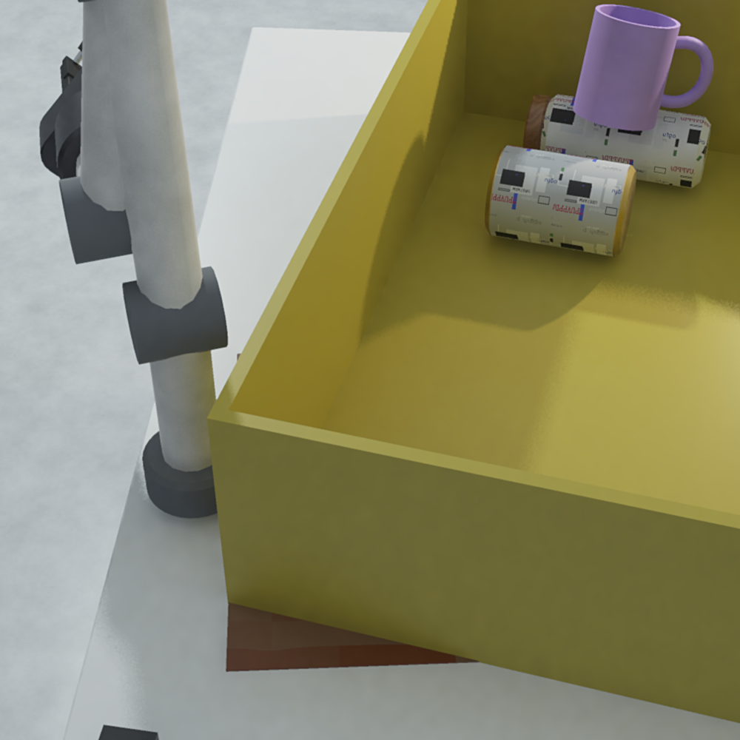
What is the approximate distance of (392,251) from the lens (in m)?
1.26

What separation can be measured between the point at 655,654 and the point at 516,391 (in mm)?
284

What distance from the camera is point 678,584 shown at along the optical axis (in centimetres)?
89.1

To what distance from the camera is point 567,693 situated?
3.201 ft

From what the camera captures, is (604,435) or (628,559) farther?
(604,435)

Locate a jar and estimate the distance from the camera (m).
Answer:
(644,149), 1.317 m

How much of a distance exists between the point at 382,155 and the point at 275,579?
343 millimetres

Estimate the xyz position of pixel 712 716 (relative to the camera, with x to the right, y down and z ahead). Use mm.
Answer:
(209, 211, 962)

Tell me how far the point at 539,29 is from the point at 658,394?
0.37 metres

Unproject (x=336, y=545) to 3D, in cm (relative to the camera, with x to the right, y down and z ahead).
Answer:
(-2.0, 10.6, 95.7)

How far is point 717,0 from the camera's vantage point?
1.29 metres

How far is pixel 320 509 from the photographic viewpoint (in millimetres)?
939

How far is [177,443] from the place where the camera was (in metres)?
1.05

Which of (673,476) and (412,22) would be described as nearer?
(673,476)

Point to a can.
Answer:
(560, 200)

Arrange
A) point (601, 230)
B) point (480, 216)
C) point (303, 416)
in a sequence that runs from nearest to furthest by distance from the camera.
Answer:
point (303, 416), point (601, 230), point (480, 216)

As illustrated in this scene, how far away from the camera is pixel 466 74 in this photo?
4.629 ft

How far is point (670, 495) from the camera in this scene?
1092mm

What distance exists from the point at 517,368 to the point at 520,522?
0.30 m
